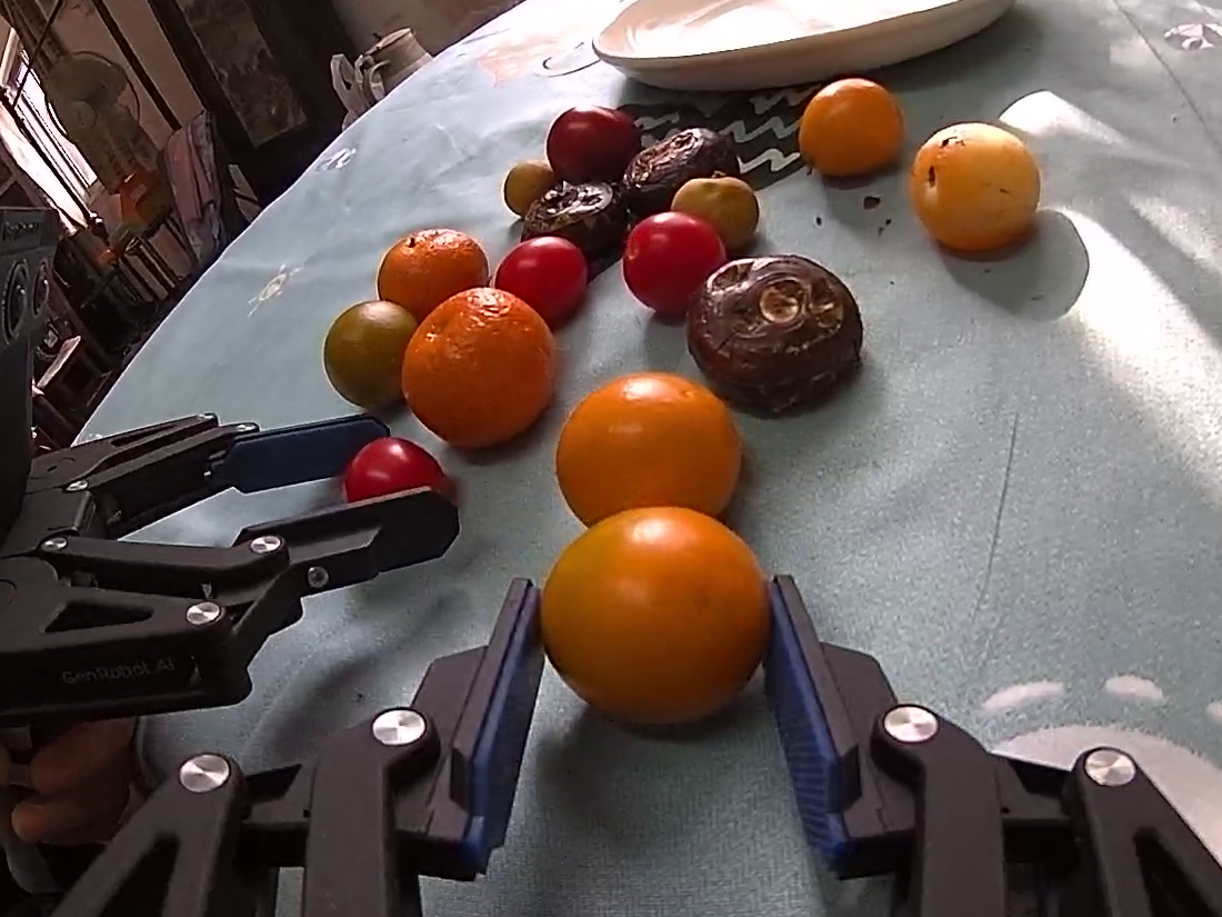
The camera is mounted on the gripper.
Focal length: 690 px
**Question:** In the camera's image, would moving the red cherry tomato located at [669, 258] straight to the right head it toward the yellow-orange tomato located at [972, 182]?
**Answer:** Yes

**Question:** Reading the scene left to right like a line of text, which comes first, the orange located at [657, 614] or the yellow-orange tomato located at [972, 182]?
**Answer:** The orange

**Question:** If the white plate located at [823, 7] were pushed to the right in the image, would it end up nearer the photo's centre?
**Answer:** No

**Question:** Towing the red cherry tomato located at [669, 258] and the orange located at [657, 614] away from the lens together, is the orange located at [657, 614] the trailing one?
**Answer:** Yes

